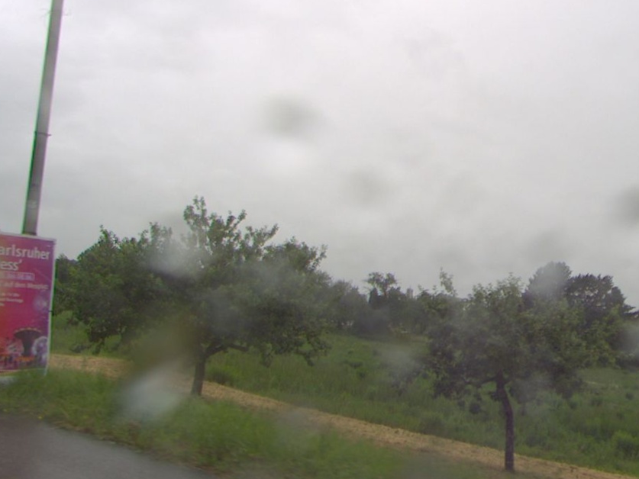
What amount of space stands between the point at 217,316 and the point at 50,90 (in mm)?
16002

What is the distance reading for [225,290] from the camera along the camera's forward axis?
23.0 metres

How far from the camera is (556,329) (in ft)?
57.4

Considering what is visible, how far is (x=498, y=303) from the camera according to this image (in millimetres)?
16727

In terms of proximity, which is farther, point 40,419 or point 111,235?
point 111,235

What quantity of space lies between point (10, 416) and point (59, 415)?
544mm

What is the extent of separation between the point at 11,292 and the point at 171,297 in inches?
589

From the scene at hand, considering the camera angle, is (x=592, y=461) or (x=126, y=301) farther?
(x=592, y=461)

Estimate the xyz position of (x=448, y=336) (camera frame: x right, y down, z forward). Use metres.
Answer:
(3.18, 2.30, 18.39)

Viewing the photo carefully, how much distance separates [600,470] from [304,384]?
58.1ft

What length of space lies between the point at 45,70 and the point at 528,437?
26206 mm

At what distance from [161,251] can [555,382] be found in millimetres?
13076

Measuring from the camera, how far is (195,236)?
27.5 m

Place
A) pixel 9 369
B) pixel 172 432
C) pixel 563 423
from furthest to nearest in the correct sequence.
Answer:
pixel 563 423, pixel 9 369, pixel 172 432

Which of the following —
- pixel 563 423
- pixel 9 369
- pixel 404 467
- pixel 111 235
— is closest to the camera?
pixel 9 369

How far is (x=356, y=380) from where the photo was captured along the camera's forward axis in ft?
130

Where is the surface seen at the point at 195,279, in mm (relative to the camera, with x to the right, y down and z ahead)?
(-3517, 1180, 23178)

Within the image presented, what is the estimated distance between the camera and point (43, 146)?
8890 mm

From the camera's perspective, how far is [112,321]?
24244 mm

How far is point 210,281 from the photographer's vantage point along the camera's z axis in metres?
23.4

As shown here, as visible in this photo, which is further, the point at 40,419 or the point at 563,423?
the point at 563,423

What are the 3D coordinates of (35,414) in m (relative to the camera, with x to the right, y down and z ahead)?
(-2.62, 1.62, 7.61)

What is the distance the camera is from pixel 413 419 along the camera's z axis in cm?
3313
